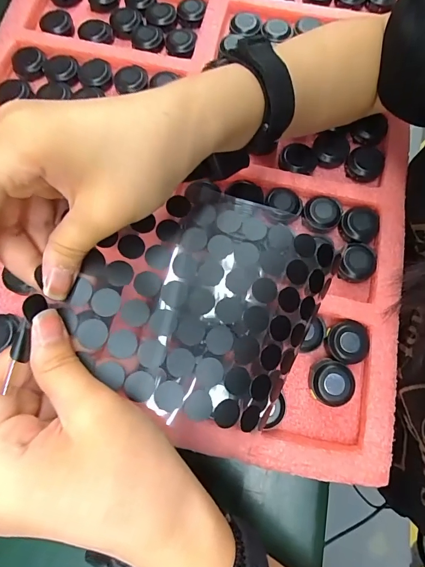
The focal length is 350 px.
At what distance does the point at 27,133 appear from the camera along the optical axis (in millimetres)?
119

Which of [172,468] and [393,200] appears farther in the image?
[393,200]

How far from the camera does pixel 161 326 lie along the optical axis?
178 mm

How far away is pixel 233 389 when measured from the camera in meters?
0.176

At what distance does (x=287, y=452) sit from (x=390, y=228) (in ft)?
0.578

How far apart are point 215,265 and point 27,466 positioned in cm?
11.4

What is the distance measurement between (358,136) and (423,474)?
0.857 ft

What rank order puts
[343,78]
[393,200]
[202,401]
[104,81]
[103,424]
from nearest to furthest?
[103,424] → [202,401] → [343,78] → [393,200] → [104,81]

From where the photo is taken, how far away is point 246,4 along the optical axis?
32.6 centimetres

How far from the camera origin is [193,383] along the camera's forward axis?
0.172 m

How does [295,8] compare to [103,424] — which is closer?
[103,424]

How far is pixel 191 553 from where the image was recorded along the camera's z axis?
14.2cm

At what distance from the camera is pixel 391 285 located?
0.824ft

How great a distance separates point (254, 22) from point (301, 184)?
0.577ft

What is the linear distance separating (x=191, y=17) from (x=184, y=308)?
0.305 metres

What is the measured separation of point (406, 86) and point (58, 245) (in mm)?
231

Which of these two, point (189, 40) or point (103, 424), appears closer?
point (103, 424)

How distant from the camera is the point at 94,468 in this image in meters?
0.129

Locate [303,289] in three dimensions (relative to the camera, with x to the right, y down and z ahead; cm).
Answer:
(5.0, 0.3, 19.2)

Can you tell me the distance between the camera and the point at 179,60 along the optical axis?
31.0cm

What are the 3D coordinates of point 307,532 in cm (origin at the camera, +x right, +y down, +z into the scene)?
(6.3, 16.3, 23.8)

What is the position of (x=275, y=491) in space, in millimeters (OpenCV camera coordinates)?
(45, 145, 253)

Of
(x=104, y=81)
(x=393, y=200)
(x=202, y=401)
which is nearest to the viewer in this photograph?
(x=202, y=401)
